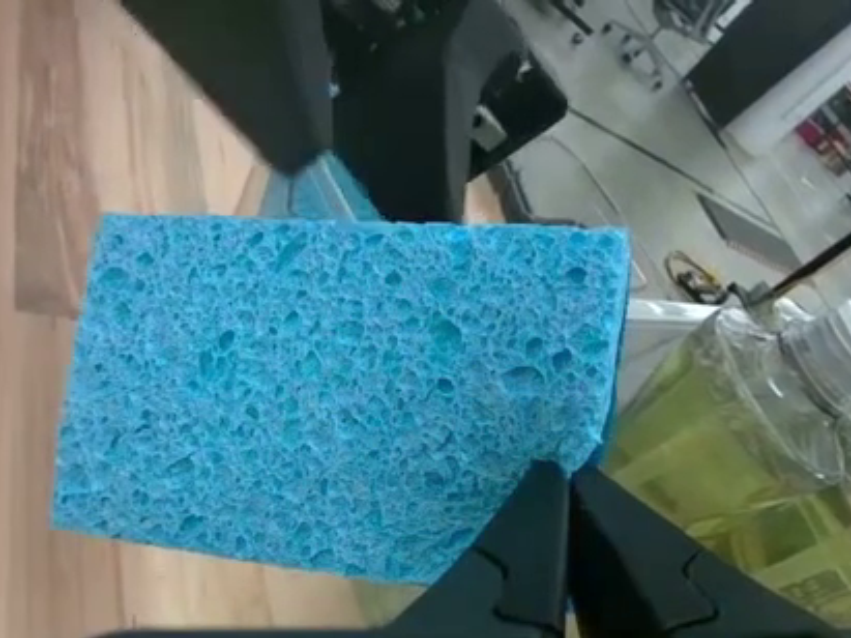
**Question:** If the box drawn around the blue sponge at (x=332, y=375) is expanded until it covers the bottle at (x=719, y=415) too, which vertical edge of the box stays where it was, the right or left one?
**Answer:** left

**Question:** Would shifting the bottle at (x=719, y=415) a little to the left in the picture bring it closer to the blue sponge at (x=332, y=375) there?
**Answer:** yes

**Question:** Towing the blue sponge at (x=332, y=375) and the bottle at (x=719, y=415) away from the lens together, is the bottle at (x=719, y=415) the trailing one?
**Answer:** no

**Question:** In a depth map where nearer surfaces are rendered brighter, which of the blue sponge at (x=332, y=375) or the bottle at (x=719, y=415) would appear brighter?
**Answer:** the blue sponge

